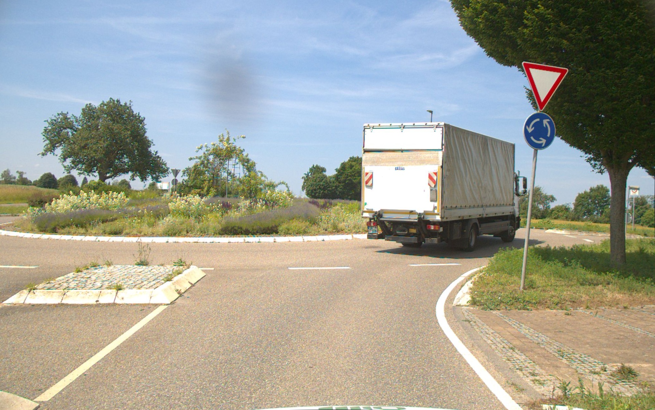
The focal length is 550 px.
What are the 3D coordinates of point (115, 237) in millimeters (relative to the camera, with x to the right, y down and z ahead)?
(-7416, 1153, 18751)

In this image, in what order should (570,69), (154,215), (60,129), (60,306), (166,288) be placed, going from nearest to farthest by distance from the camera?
(60,306), (166,288), (570,69), (154,215), (60,129)

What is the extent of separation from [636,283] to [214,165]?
75.7ft

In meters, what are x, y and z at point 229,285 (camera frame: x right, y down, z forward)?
(-1.85, 1.42, 9.79)

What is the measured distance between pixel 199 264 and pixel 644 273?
942cm

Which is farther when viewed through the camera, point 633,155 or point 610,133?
point 633,155

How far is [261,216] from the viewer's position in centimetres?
2051

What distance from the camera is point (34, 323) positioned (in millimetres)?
6812

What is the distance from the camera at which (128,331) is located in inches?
251

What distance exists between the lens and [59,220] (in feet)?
67.3

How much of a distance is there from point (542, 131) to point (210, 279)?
647 cm

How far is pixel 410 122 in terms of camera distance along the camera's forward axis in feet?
50.2

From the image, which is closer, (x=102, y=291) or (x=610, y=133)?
(x=102, y=291)

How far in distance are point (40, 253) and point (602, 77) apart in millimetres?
13903

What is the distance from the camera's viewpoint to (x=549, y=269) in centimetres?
1087

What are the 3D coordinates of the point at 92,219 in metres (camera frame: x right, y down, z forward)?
(-9.13, 0.66, 20.94)

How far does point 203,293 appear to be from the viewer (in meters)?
8.93

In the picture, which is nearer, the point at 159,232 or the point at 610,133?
the point at 610,133

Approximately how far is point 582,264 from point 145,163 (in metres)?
64.1

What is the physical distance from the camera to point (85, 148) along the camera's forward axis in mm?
63045

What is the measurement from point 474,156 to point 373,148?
351 cm

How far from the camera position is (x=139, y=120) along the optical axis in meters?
69.3

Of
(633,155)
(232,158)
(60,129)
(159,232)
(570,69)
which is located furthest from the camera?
(60,129)
